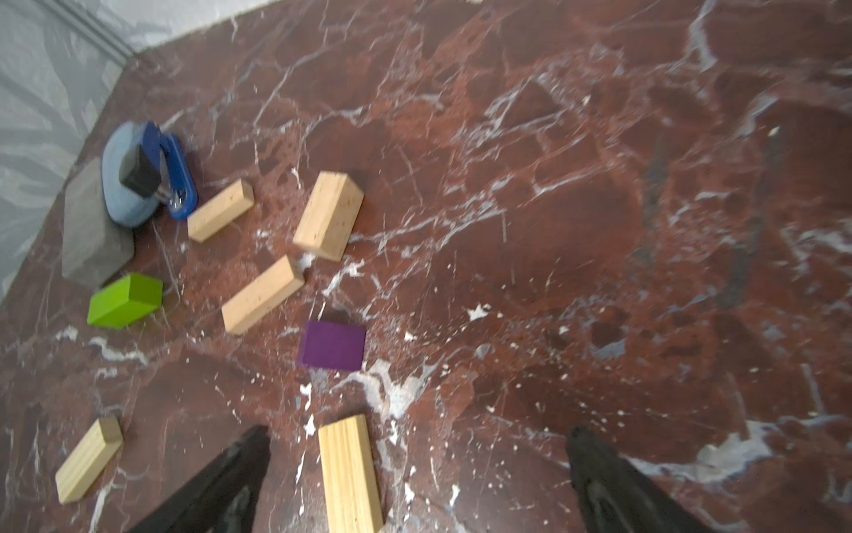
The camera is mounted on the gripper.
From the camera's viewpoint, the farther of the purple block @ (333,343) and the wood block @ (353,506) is the purple block.
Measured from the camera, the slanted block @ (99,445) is 0.27 m away.
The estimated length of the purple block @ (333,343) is 0.04 m.
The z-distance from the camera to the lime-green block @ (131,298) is 0.29 m.
